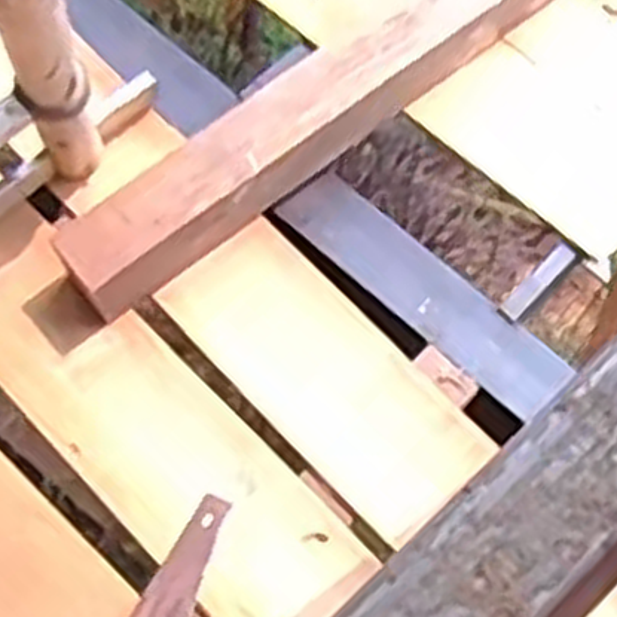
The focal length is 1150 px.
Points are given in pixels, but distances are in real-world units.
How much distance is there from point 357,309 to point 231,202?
21.5 cm

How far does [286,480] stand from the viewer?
4.622ft

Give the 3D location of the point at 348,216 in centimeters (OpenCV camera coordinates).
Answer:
(5.5, -12.6, 157.5)

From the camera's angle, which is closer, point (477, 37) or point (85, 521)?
point (85, 521)

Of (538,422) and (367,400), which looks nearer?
(538,422)

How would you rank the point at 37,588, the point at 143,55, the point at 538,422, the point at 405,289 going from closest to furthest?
the point at 538,422, the point at 37,588, the point at 405,289, the point at 143,55

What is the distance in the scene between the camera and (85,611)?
1.355m

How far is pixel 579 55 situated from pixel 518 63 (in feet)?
0.311

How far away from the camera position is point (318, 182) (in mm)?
1594

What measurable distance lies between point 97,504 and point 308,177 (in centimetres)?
51.1

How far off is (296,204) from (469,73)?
1.047 ft

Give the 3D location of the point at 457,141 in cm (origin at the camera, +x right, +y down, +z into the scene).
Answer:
(20.8, -23.3, 160.7)

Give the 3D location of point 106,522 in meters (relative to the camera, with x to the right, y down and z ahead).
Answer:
(-0.244, 0.259, 1.414)

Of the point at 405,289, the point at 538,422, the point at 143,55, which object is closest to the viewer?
the point at 538,422

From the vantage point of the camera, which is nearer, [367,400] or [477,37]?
[367,400]

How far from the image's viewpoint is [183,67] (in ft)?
5.633

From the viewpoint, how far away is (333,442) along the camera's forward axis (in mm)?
1476

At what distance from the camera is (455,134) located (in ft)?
5.282

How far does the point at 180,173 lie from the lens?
1.475 metres

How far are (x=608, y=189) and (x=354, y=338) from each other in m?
0.433

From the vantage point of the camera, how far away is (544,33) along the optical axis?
65.90 inches

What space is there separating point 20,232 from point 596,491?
4.627 feet

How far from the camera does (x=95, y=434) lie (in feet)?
4.755
